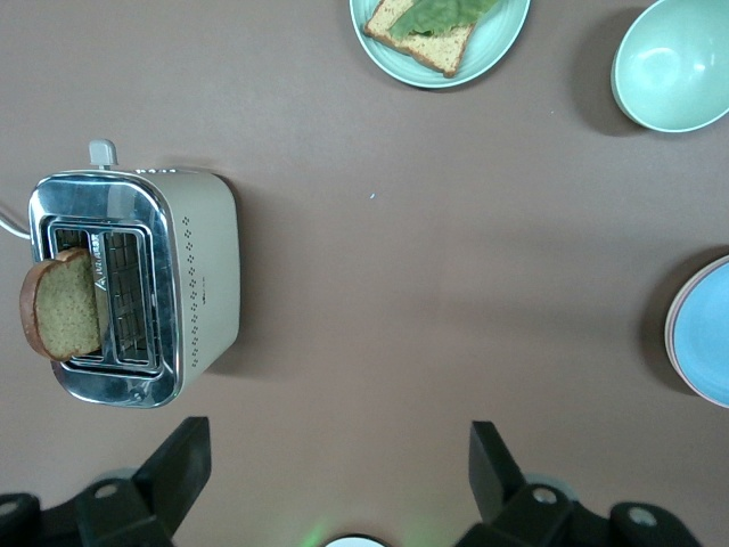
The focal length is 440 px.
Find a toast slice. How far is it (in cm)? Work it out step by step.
Pixel: (59, 316)
Edges: (52, 259), (65, 360)
Size in pixels = √((65 − 52)² + (360 − 259)²) = 102 px
Physical size ≈ 10.3 cm
Depth = focal length × physical size ÷ size in pixels = 440 × 10.3 ÷ 102 = 44.4 cm
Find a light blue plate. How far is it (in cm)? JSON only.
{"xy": [494, 34], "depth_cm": 49.7}
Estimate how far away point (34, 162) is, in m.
0.61
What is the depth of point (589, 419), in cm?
60.4
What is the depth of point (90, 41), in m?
0.56
